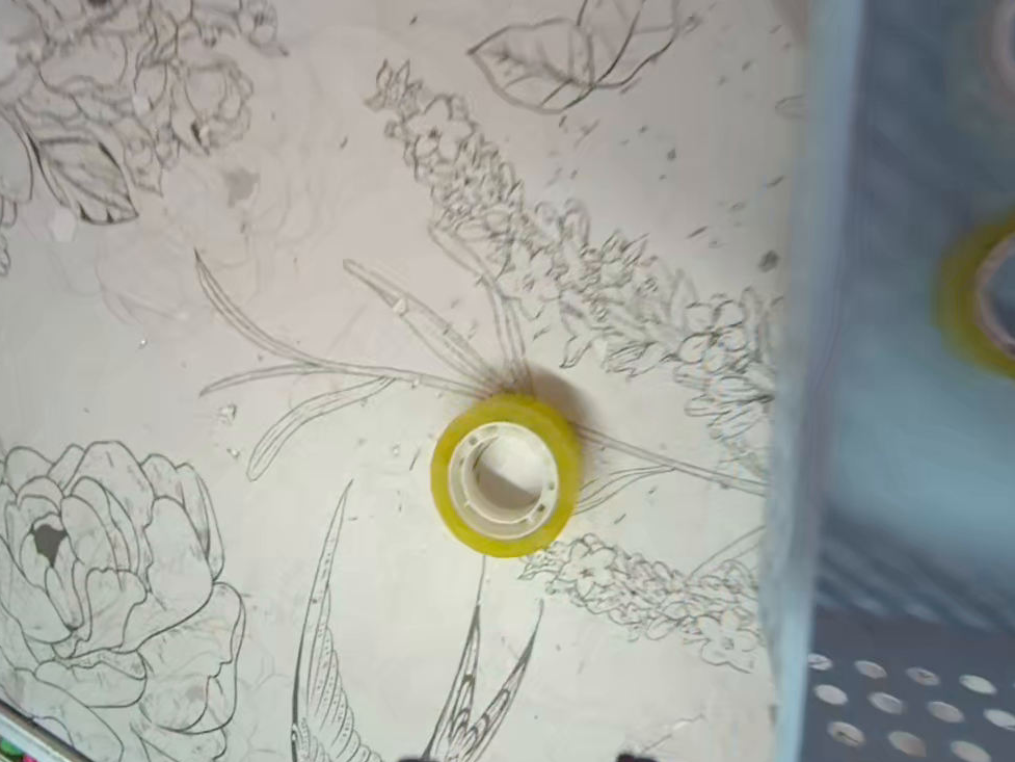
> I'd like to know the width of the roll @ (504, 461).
About 4.9 cm, judging by the image.
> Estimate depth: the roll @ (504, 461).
It's 24.1 cm away.
